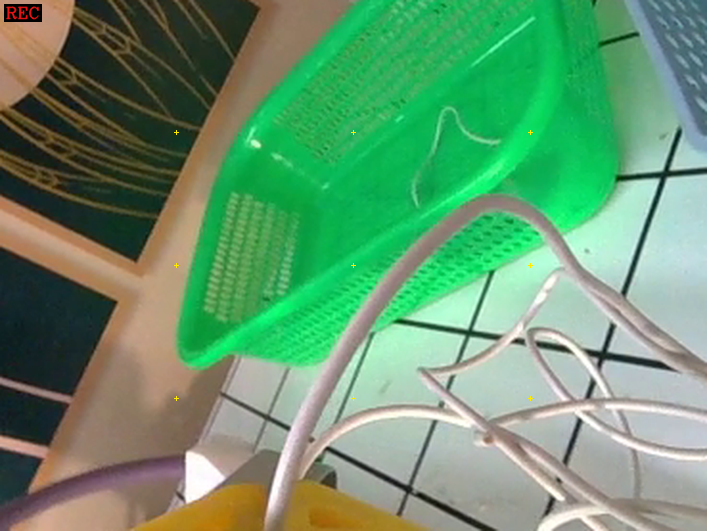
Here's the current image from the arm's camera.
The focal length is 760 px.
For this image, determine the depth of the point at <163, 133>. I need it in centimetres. 76.0 centimeters.
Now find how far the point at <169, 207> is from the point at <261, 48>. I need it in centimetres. 20.3 centimeters.
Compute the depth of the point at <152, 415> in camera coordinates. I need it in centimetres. 76.0 centimeters.
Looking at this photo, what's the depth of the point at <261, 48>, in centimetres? 81.2 centimeters.
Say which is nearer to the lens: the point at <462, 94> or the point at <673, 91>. The point at <673, 91>.
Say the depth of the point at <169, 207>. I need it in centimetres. 76.5 centimeters.
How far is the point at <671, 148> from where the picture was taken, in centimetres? 41.4 centimeters.
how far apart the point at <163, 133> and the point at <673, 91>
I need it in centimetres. 55.6 centimeters.
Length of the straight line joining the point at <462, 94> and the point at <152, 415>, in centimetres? 43.8 centimeters.
